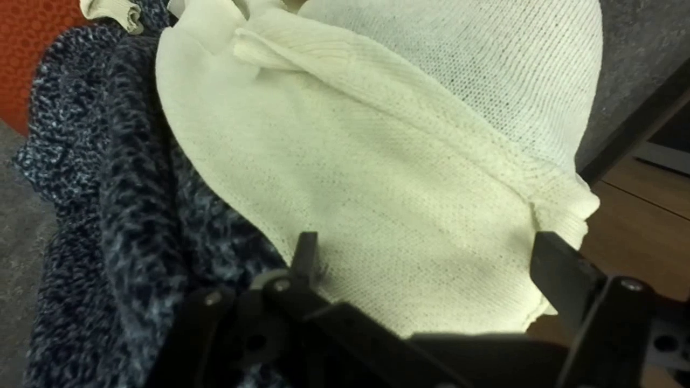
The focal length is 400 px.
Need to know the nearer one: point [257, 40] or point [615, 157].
point [257, 40]
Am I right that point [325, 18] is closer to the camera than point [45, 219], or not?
Yes.
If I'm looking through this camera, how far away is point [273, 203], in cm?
17.7
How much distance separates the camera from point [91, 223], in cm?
49.3
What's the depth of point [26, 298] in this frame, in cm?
128.2
